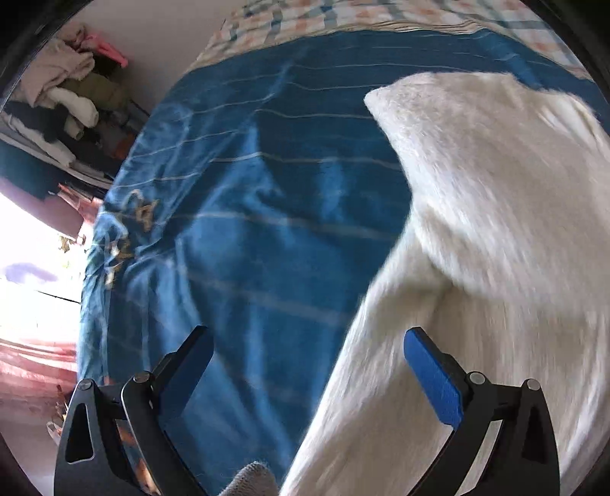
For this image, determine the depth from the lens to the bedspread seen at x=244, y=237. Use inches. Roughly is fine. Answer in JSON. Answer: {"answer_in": 9}
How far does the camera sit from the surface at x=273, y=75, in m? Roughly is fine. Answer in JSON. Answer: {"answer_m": 0.31}
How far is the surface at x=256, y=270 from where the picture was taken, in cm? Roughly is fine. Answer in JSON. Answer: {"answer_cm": 22}
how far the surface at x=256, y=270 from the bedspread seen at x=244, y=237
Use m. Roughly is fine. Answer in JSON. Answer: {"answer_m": 0.04}
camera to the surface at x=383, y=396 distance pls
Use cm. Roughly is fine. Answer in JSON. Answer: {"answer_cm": 13}
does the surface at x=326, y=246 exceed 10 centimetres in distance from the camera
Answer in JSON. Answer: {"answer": true}
